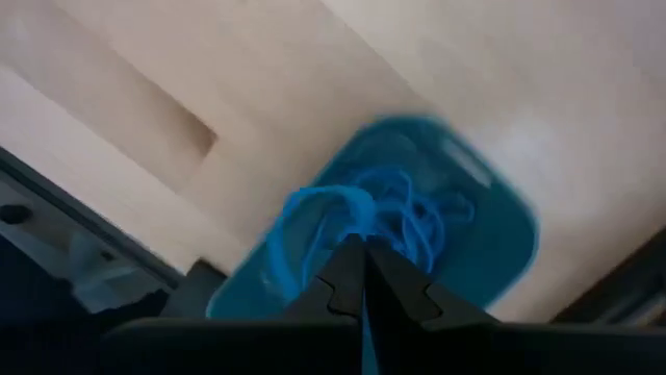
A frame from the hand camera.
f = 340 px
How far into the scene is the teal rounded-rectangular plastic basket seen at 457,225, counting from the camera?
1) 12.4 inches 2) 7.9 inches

2)

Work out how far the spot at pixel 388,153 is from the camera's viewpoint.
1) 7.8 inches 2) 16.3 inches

1)

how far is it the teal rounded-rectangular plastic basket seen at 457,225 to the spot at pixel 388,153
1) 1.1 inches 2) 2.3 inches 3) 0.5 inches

2)

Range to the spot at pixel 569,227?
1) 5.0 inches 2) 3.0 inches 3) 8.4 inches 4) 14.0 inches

3)

